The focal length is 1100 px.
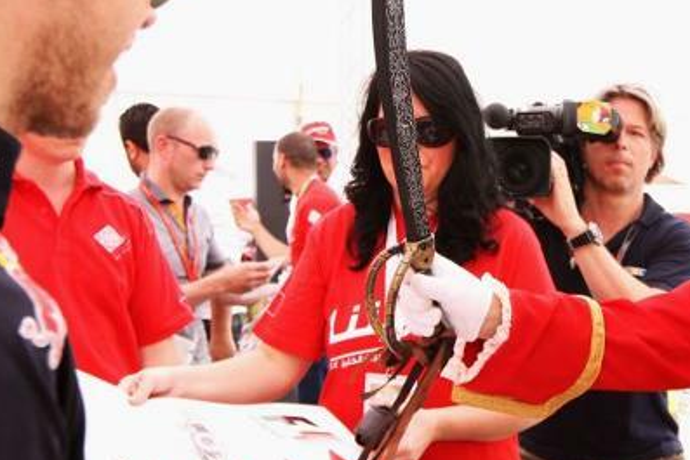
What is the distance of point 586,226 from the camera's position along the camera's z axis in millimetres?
2749

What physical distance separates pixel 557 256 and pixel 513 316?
1.44 m

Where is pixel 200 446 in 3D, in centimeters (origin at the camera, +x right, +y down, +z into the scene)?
(-20, 31, 159)

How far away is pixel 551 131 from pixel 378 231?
0.64m

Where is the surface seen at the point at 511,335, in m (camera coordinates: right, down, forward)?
(0.26, 0.17, 1.70)

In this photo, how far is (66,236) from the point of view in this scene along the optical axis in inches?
102

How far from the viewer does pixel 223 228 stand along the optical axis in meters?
6.67

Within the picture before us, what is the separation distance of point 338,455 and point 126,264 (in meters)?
1.12

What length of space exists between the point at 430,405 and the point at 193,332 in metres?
3.28

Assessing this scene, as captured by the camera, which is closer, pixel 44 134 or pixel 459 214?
pixel 44 134

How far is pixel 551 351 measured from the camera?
1.72 m

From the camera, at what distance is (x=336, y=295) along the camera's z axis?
226 centimetres

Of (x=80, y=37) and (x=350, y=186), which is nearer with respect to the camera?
(x=80, y=37)

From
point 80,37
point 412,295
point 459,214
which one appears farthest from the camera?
point 459,214

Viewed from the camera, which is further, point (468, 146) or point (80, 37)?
point (468, 146)

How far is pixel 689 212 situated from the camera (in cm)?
909

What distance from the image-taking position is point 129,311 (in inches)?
105

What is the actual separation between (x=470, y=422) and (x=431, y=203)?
18.9 inches

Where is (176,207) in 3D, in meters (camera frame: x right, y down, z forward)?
(-0.65, -0.09, 4.49)

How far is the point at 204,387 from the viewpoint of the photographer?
222 cm

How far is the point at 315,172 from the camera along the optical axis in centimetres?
610

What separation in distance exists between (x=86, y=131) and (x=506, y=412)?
1.04 meters

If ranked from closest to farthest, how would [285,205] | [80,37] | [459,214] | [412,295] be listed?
[80,37] < [412,295] < [459,214] < [285,205]
